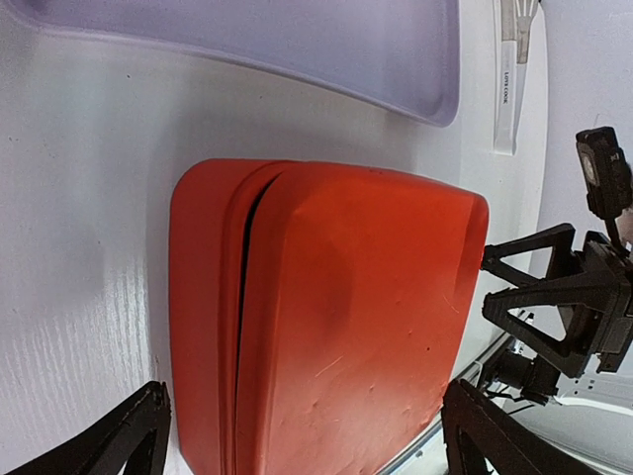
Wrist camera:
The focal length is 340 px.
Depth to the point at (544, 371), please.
44.5 centimeters
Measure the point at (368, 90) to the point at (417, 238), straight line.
10.5 centimeters
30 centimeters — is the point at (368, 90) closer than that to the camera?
yes
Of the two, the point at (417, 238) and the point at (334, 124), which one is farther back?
the point at (334, 124)
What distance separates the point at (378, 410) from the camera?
15.3 centimeters
